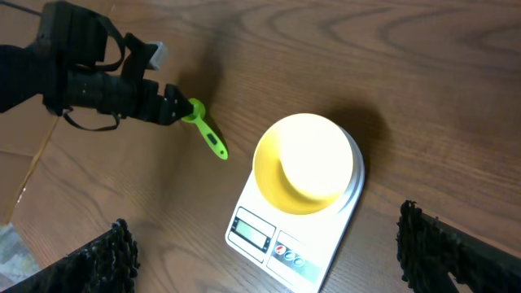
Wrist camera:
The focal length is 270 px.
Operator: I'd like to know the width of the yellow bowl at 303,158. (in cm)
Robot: 11.8 centimeters
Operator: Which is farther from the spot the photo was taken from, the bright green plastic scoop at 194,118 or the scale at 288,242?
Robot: the bright green plastic scoop
